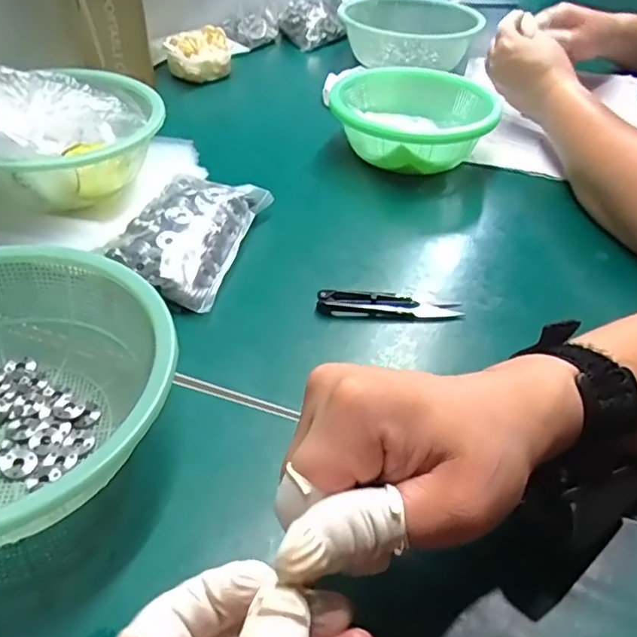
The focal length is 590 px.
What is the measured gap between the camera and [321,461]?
203 mm

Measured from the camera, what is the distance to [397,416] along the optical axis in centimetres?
20.7

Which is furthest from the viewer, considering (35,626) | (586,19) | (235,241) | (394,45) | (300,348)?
(394,45)

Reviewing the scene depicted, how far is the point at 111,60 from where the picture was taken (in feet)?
2.009

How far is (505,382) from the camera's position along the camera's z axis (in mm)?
252

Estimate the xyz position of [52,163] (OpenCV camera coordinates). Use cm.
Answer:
(-19.9, -11.5, 45.1)

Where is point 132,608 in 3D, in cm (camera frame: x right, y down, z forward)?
(-8.3, 12.9, 26.2)

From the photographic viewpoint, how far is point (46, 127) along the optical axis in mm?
523

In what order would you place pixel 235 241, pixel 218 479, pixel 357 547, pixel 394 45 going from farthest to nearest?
1. pixel 394 45
2. pixel 235 241
3. pixel 218 479
4. pixel 357 547

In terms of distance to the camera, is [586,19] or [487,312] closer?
[487,312]

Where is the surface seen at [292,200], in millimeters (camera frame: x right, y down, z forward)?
(-24, -110, 558)

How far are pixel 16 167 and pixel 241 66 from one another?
0.436m

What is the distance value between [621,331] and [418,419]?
149 mm

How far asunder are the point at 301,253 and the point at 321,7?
0.558 meters

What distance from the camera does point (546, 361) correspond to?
26.7 centimetres

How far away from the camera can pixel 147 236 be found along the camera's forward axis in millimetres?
436

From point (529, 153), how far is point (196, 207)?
39.2 cm

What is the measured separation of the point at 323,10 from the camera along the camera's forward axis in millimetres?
871

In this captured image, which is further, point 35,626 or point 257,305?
point 257,305

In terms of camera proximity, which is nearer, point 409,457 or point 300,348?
point 409,457

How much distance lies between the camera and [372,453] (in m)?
0.204

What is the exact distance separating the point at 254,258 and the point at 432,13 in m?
0.593

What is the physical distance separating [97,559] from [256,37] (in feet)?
2.539
